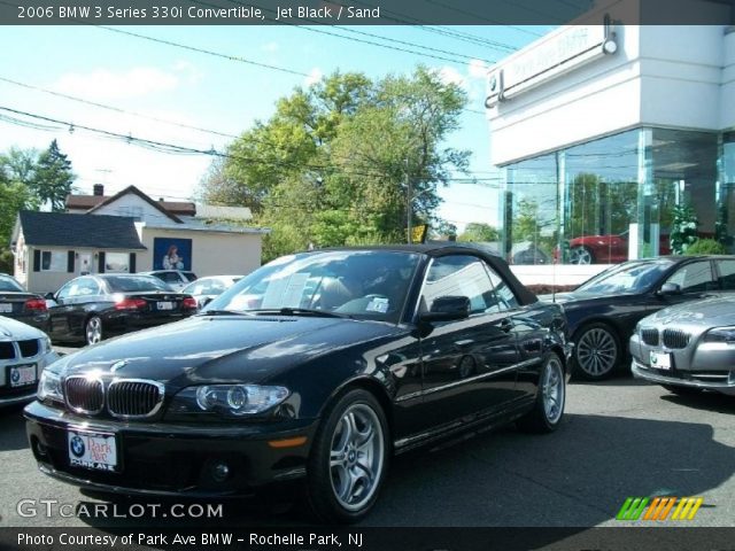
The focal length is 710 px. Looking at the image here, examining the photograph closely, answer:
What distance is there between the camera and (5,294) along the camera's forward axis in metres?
9.38

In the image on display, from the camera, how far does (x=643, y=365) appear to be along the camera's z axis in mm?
7297

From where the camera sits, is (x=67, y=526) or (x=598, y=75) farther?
(x=598, y=75)

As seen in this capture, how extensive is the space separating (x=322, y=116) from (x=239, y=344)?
202 ft

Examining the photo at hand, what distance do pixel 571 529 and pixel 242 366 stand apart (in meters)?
1.89

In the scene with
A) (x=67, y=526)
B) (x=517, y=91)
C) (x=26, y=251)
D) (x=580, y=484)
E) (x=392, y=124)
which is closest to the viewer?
(x=67, y=526)

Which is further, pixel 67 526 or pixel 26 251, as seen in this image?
pixel 26 251

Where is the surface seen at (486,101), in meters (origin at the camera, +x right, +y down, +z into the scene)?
(4.46, -6.52, 26.56)

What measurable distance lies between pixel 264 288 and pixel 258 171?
5961cm

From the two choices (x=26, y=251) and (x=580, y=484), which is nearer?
(x=580, y=484)

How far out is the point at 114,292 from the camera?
12.3 meters

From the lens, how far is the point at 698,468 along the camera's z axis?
15.7ft

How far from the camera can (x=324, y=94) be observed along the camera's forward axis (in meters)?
64.1

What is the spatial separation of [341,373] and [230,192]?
68.4 meters

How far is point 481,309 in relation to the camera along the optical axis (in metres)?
5.14

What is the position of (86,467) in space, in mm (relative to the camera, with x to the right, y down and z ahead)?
(-1362, 933, 3438)

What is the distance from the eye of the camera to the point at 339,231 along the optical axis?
47906 millimetres

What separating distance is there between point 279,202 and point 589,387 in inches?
1827

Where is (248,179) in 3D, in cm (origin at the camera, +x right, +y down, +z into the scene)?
(-1076, -868, 6412)

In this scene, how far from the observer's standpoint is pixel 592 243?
71.0 ft

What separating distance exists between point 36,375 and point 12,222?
6394cm

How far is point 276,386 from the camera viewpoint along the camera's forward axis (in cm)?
336

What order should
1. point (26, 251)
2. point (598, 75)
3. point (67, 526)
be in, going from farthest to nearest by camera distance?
point (26, 251), point (598, 75), point (67, 526)
